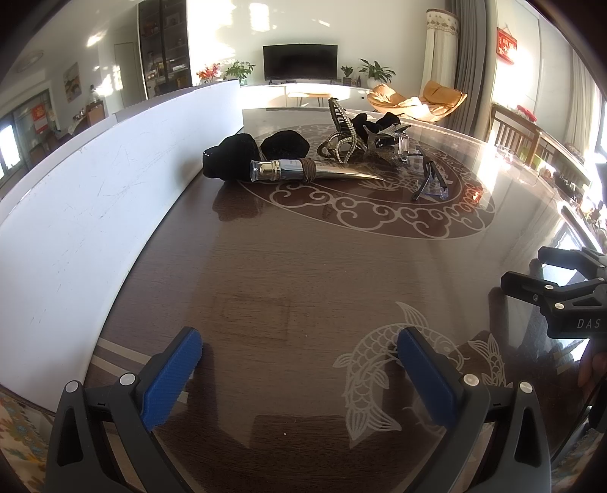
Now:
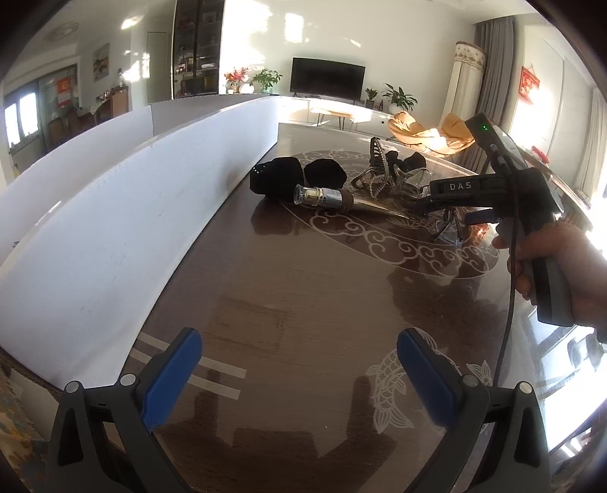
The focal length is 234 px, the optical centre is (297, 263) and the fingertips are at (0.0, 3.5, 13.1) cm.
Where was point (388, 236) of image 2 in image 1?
[360, 201]
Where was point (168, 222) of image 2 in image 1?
[114, 222]
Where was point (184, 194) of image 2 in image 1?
[129, 191]
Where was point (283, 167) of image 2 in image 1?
[235, 144]
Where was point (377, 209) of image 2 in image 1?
[346, 175]
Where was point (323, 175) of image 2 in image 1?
[283, 147]
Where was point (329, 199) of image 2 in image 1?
[288, 170]
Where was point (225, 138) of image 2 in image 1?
[174, 126]
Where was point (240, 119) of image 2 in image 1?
[189, 106]
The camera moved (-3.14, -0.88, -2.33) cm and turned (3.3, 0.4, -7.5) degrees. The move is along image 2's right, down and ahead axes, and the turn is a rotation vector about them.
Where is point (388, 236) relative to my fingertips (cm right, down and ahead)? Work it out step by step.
In image 1: (360, 201)
Lens distortion: too large to triangulate
Depth ≈ 22.7 cm
Right of the camera ≈ 9.4 cm
Down from the camera ≈ -2.7 cm
Offset = (right, down, depth) - fingertips = (9.4, -2.7, 22.7) - (0.0, 3.5, 13.1) = (9.4, -6.2, 9.6) cm
Between the fingers? no
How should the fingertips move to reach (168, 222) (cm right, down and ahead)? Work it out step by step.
In image 1: (114, 222)
Lens distortion: too large to triangulate
Depth ≈ 14.8 cm
Right of the camera ≈ -9.2 cm
Down from the camera ≈ -2.9 cm
Offset = (right, down, depth) - fingertips = (-9.2, -2.9, 14.8) - (0.0, 3.5, 13.1) = (-9.2, -6.4, 1.7) cm
Between the fingers? no
